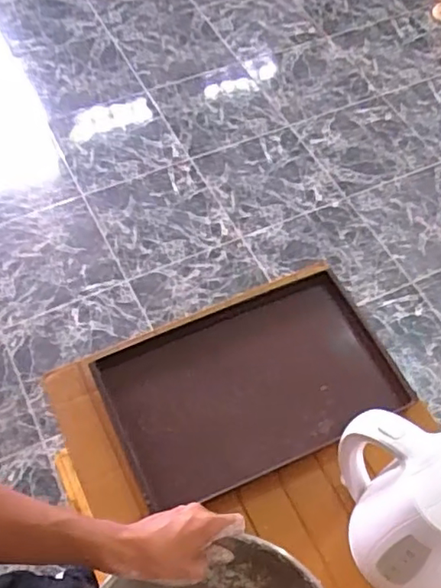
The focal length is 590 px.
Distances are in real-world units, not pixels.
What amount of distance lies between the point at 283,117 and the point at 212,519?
1.863m

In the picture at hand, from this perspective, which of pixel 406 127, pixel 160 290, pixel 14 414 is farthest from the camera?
pixel 406 127

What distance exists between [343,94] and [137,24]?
32.80 inches

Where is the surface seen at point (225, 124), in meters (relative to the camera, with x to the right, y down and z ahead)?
(0.024, -0.584, 2.204)

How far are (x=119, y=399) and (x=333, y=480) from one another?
0.294 meters

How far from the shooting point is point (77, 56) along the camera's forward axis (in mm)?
2365

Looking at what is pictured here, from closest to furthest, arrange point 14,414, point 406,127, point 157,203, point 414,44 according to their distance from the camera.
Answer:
point 14,414, point 157,203, point 406,127, point 414,44

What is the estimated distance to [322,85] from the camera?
232.2cm

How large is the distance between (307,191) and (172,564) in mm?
1665

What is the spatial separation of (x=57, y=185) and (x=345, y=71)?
1.165 metres

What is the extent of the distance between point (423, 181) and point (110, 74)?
1.170m

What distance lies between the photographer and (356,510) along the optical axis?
65.3 cm

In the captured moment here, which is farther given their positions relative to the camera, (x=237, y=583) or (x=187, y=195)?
(x=187, y=195)

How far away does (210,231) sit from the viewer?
192.2 cm

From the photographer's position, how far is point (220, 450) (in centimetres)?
73.4

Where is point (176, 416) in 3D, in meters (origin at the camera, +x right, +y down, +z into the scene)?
(-0.058, 0.161, 0.757)

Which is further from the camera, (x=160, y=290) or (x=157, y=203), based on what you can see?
(x=157, y=203)

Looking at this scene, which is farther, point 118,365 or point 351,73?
point 351,73

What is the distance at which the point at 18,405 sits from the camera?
62.42 inches

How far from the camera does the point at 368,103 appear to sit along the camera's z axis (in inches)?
90.38

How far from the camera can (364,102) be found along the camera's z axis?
2302 mm

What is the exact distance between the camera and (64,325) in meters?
1.737

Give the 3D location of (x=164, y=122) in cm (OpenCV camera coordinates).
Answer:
(-19.2, -58.9, 221.8)
